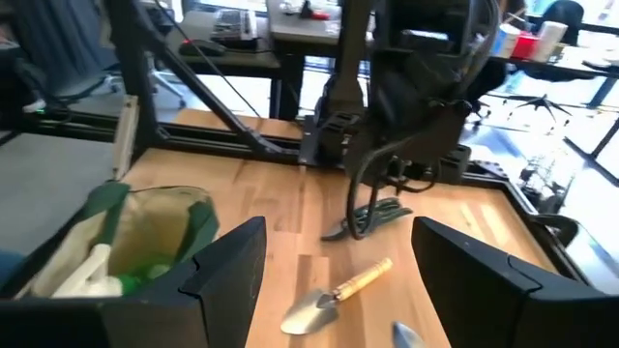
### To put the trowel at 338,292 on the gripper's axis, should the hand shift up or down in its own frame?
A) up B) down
B

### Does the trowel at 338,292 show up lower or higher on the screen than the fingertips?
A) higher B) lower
B

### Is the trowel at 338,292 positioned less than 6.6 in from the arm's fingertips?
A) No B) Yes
A

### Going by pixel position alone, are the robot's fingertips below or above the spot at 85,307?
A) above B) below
A

